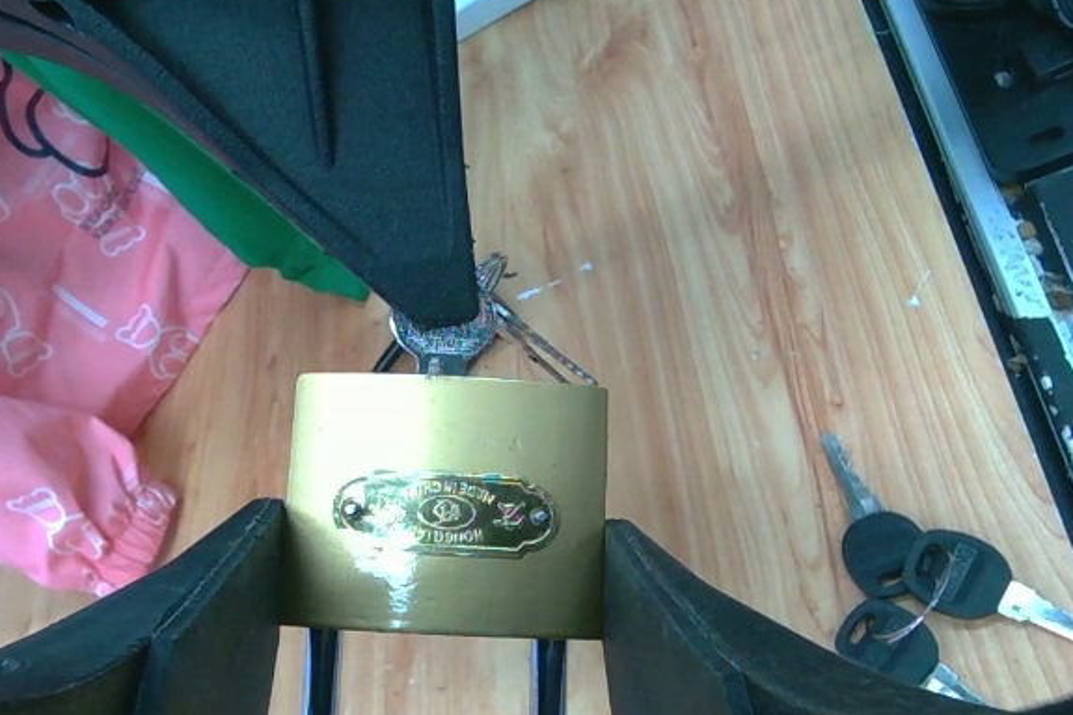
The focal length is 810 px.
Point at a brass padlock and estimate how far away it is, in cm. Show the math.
Location: (448, 466)
Edge pixels: (287, 499), (604, 510)
Apparent size = sqrt((604 - 287)**2 + (510 - 499)**2) = 317 px
Actual size ~ 5.4 cm
Depth = focal length * actual size / apparent size = 810 * 5.4 / 317 = 13.8 cm
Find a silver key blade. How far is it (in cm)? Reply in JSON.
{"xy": [1023, 606], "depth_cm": 24.3}
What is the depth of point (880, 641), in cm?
26.0
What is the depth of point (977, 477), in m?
0.27
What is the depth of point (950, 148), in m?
0.31
